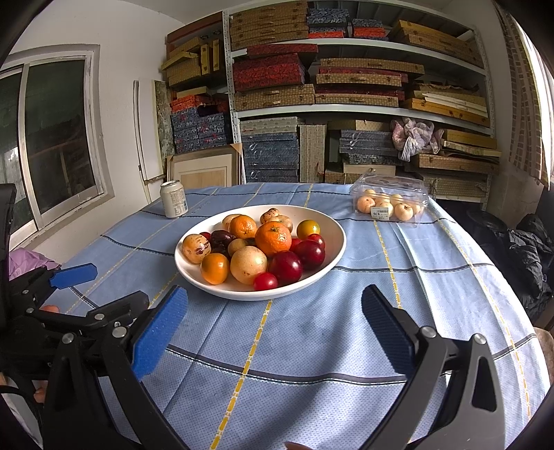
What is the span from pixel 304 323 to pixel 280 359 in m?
0.050

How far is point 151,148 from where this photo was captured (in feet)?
4.512

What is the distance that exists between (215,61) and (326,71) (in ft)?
2.717

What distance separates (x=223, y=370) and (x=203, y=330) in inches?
2.28

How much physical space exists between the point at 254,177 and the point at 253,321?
135.3 cm

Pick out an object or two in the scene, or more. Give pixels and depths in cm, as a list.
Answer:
- pale yellow fruit [248,264]: 24.0 cm
- counter [312,346]: 18.3 cm
- aluminium can [173,199]: 48.9 cm

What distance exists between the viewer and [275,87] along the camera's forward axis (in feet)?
3.696

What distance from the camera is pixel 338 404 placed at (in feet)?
0.396

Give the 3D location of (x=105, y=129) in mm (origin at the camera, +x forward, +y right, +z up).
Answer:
(967, -1121, 651)

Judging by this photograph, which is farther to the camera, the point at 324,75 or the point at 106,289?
the point at 324,75

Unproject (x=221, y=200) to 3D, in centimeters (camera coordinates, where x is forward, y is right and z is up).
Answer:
(59.5, -14.9, 7.7)

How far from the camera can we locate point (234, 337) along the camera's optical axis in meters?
0.199

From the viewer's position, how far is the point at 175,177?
1.494 metres

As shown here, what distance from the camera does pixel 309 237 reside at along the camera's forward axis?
300 millimetres

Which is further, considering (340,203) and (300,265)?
(340,203)

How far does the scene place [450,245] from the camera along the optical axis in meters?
0.284

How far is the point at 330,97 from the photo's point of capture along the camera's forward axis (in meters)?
1.083

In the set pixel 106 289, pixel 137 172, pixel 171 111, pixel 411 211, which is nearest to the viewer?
pixel 106 289
